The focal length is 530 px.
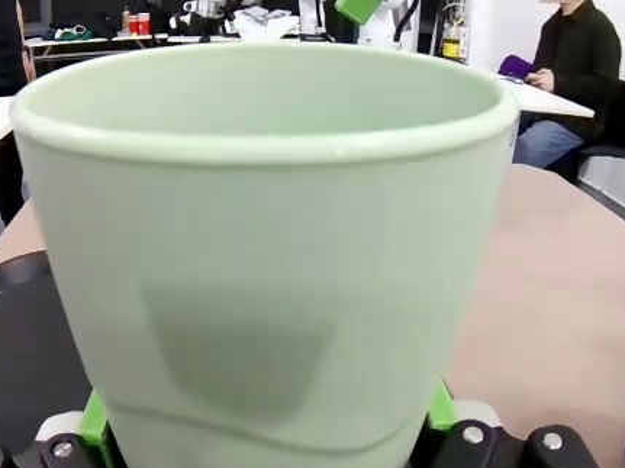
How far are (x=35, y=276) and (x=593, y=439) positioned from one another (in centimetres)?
35.4

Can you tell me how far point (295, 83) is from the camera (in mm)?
124

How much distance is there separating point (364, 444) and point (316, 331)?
0.03 metres

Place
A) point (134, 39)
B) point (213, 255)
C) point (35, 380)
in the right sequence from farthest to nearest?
point (134, 39), point (35, 380), point (213, 255)

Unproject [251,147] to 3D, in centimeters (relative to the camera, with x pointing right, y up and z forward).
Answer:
(-0.6, 0.9, 5.3)

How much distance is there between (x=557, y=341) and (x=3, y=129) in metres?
0.79

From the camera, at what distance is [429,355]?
0.08 m

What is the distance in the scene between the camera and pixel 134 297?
0.07m

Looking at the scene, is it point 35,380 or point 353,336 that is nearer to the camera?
point 353,336

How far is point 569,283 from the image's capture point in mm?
364

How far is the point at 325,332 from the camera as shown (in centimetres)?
6.7

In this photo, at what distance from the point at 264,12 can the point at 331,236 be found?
376.8 cm

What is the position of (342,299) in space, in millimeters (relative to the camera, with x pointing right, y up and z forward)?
(4, -8, 65)

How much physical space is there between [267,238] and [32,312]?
290mm

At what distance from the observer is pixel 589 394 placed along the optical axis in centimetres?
25.3

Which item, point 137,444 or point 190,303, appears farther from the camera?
point 137,444

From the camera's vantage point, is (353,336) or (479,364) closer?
(353,336)

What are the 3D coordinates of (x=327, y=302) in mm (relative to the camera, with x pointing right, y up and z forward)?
(2, -8, 65)

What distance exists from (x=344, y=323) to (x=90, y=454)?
0.06m

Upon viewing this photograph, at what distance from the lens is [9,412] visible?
0.700ft

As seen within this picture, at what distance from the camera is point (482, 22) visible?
4.10 metres

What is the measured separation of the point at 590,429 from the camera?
0.752 ft

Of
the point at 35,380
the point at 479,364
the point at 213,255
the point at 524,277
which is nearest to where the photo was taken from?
the point at 213,255
